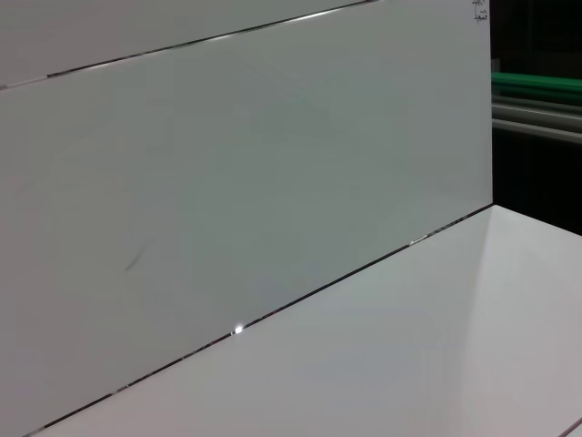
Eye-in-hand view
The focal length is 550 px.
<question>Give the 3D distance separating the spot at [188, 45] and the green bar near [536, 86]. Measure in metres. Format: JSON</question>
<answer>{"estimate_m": 2.082}</answer>
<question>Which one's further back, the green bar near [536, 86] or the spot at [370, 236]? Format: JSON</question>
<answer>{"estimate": "green bar near [536, 86]"}</answer>
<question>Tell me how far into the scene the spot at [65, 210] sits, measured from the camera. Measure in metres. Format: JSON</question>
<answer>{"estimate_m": 0.598}</answer>
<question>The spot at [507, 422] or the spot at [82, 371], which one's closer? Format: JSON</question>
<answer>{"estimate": "spot at [507, 422]"}</answer>
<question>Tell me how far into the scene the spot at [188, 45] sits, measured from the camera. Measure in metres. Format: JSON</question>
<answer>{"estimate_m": 0.618}</answer>
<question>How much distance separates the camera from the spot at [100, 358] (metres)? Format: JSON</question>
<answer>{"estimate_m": 0.667}</answer>
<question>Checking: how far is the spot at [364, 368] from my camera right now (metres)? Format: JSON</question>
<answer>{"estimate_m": 0.674}</answer>
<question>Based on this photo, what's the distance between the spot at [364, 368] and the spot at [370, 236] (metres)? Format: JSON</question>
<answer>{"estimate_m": 0.233}</answer>
